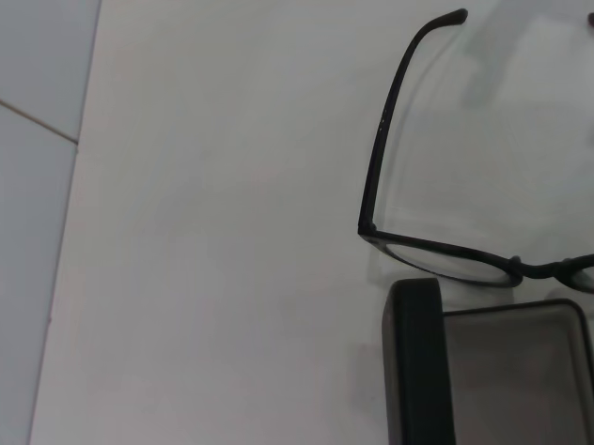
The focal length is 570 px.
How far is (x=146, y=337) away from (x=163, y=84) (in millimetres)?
182

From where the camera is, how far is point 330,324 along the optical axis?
1.075ft

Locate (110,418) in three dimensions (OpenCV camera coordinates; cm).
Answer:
(-12.2, 12.8, 37.5)

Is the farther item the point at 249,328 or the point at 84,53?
the point at 84,53

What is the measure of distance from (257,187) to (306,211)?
0.129 ft

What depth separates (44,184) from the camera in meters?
0.399

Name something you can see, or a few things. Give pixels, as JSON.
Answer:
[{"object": "case", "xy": [507, 372]}]

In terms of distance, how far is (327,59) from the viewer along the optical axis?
363 mm

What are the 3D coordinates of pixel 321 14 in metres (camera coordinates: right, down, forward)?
(0.016, -0.133, 0.368)

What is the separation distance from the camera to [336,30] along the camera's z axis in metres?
0.364

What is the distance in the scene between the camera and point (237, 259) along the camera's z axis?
36.3 centimetres

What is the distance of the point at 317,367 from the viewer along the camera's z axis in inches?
12.75

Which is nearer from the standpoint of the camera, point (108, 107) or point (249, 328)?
point (249, 328)

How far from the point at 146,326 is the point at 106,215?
0.088m

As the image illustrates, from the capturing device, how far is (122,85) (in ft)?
1.444

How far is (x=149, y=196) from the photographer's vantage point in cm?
39.7

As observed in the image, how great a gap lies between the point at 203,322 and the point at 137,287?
58 millimetres

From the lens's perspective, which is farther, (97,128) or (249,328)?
(97,128)
